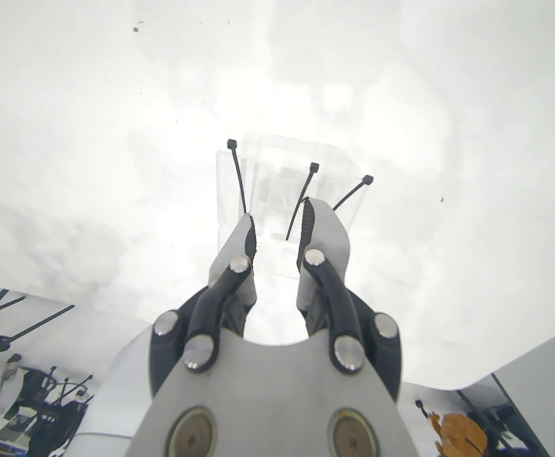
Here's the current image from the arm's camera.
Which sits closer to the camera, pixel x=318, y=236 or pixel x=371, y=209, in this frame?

pixel x=318, y=236

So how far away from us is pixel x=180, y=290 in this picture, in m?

0.262

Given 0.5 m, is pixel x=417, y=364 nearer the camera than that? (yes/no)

yes

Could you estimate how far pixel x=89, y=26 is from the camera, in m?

0.121

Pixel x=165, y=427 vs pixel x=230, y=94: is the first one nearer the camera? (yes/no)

yes

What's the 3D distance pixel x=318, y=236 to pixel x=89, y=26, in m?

0.196

